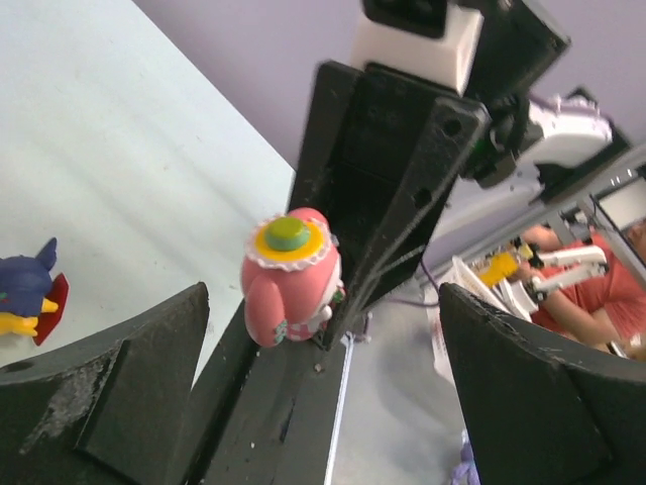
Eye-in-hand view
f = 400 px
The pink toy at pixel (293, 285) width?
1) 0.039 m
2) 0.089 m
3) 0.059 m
1
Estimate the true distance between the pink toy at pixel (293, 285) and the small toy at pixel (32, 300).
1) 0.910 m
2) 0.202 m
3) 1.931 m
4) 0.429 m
2
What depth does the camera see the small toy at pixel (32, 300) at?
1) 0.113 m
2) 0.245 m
2
